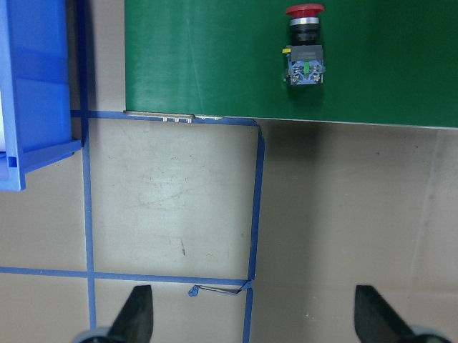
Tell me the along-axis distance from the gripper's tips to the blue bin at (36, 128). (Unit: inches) 8 in or so.
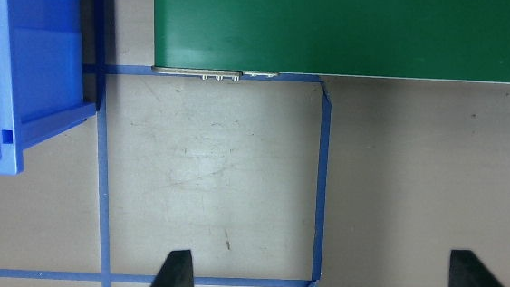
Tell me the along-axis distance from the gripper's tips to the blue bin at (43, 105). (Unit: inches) 8 in or so.
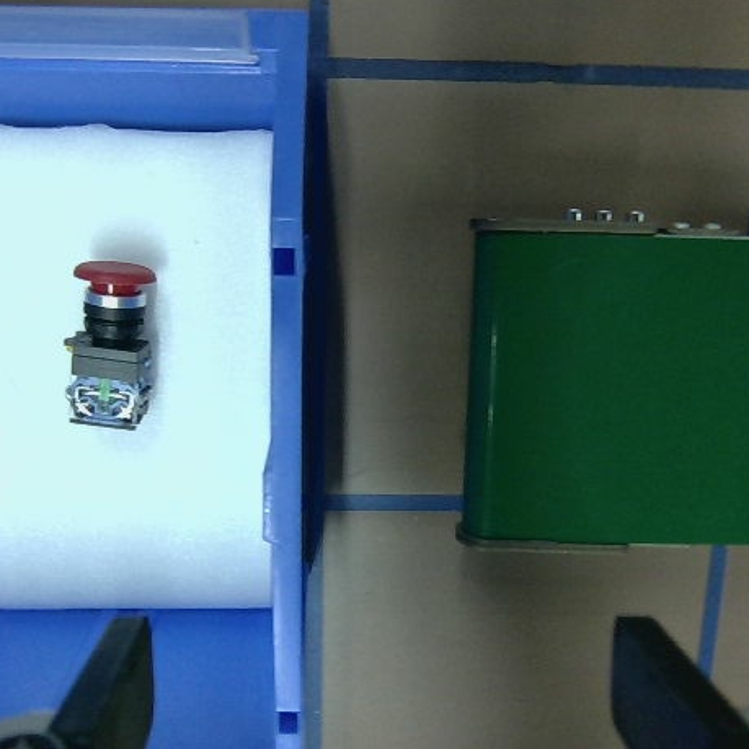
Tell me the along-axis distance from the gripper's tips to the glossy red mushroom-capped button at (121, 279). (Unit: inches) 8 in or so.
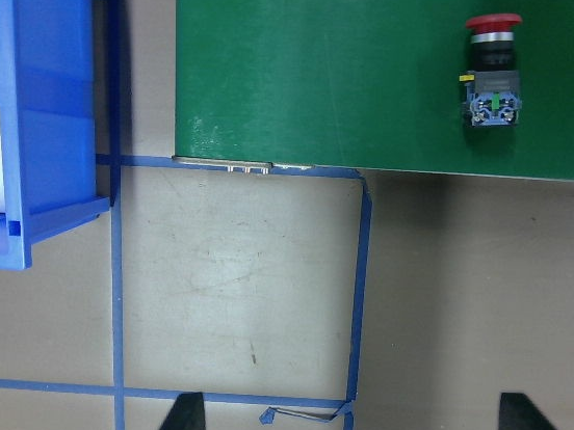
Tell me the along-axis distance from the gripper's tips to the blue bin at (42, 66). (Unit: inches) 8 in or so.
